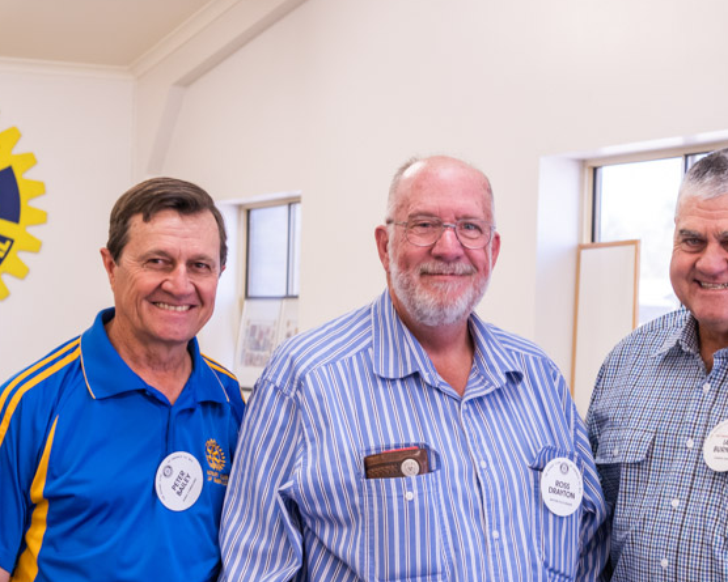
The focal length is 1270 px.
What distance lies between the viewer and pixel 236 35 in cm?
618

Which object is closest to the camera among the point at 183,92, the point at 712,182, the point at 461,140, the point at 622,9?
the point at 712,182

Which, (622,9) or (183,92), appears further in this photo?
(183,92)

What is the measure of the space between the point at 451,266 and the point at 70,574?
2.36ft

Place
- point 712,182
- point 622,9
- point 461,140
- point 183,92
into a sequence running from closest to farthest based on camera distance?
point 712,182
point 622,9
point 461,140
point 183,92

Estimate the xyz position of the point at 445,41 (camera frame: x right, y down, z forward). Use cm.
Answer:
(29, -87, 446)

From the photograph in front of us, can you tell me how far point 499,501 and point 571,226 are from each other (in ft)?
7.32

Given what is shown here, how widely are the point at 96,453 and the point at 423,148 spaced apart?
2.81 metres

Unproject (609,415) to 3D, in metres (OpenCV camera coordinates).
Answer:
(0.41, 0.21, 2.13)

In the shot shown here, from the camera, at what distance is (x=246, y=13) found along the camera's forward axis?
6.05 metres

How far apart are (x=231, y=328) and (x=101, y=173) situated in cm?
159

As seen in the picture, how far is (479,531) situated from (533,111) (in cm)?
234

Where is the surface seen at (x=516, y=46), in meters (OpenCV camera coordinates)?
(0.49, -0.78, 4.07)

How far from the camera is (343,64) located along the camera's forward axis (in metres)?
5.22

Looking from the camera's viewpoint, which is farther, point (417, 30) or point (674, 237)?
point (417, 30)

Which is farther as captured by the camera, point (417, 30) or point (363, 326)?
point (417, 30)

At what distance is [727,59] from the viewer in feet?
10.5

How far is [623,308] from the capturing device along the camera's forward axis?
375 cm

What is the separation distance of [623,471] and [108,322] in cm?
87

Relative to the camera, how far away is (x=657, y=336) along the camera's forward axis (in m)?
2.15

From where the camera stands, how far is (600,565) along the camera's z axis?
81.0 inches

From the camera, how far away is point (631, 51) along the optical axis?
3.56 metres

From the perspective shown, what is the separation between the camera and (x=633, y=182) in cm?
381
